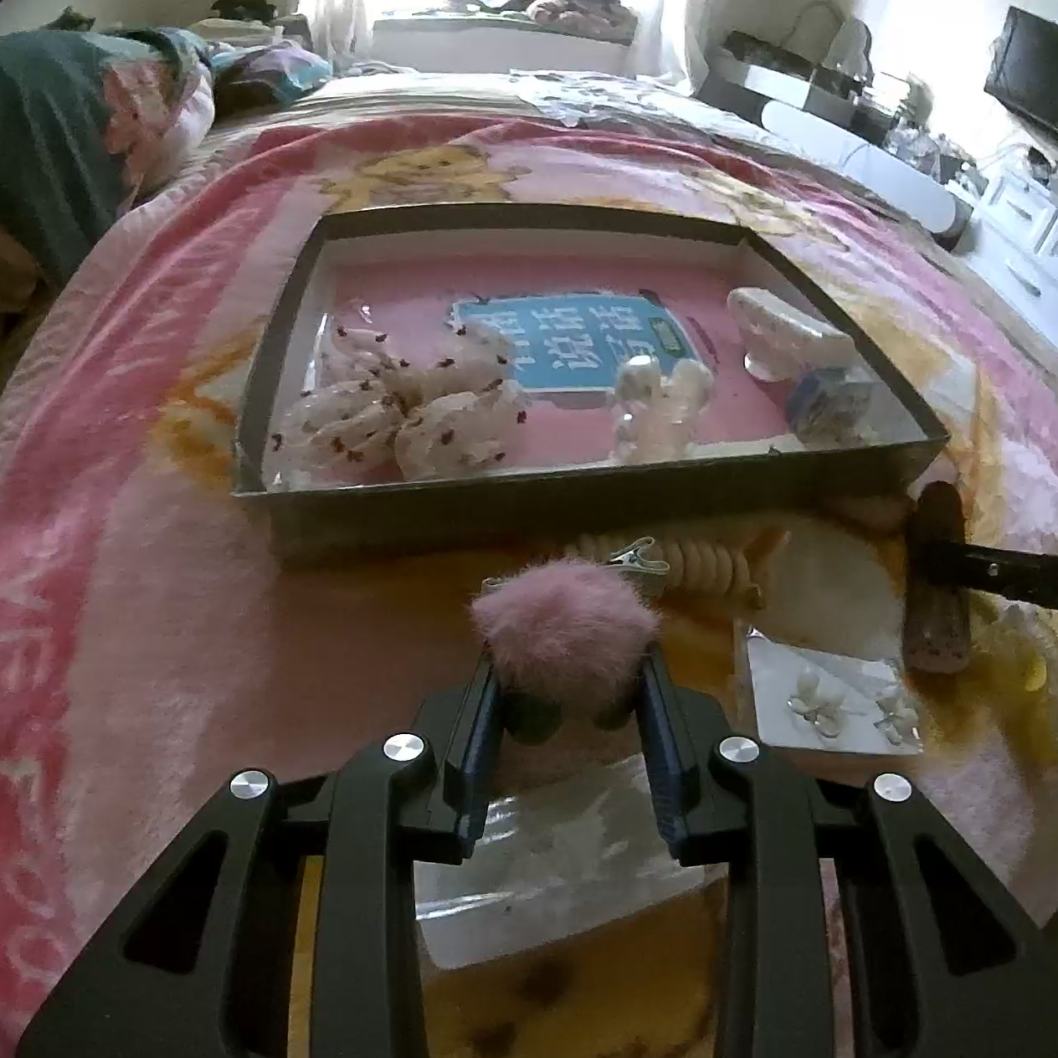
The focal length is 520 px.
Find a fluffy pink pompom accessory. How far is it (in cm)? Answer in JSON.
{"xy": [567, 631], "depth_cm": 10.4}
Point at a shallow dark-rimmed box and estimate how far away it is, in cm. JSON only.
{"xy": [320, 521], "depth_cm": 13.8}
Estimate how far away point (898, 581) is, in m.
0.19
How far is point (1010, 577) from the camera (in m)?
0.15
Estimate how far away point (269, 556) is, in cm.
15.6
